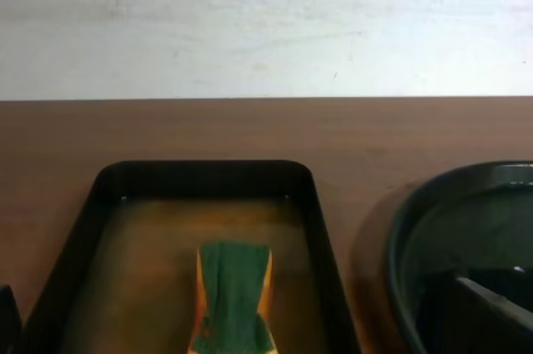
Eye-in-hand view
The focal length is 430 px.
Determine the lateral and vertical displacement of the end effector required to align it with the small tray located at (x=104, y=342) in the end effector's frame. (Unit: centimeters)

Shift 8 cm to the left and 16 cm down.

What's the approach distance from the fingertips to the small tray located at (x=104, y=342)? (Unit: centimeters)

Approximately 13 cm.

